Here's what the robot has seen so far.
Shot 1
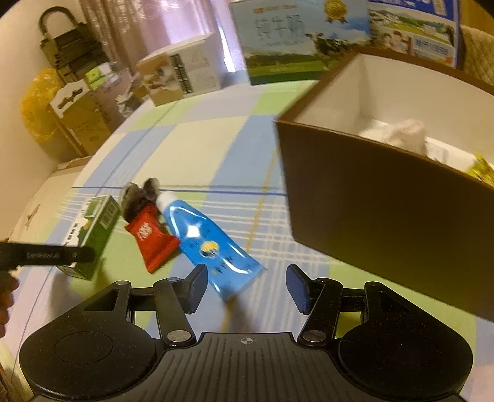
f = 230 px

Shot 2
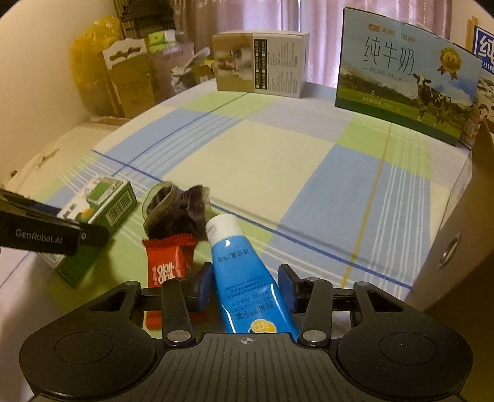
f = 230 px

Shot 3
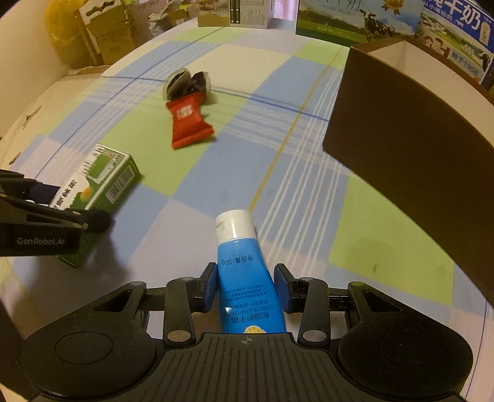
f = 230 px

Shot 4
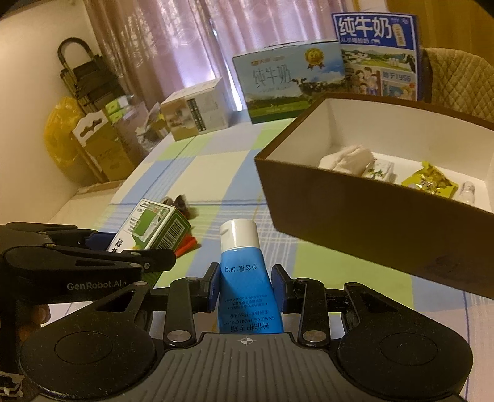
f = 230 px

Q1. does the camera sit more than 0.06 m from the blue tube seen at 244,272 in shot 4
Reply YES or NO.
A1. YES.

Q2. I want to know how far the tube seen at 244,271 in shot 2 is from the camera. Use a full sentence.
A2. The tube seen at 244,271 in shot 2 has a depth from the camera of 0.136 m.

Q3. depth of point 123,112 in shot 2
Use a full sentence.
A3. By my estimate, point 123,112 in shot 2 is 1.081 m from the camera.

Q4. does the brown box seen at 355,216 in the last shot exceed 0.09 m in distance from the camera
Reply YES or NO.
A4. YES.

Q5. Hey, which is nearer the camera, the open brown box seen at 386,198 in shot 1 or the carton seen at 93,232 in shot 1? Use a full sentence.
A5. Comparing the open brown box seen at 386,198 in shot 1 and the carton seen at 93,232 in shot 1, the smaller distance from the camera belongs to the open brown box.

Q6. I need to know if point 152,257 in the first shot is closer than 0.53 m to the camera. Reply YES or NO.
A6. YES.

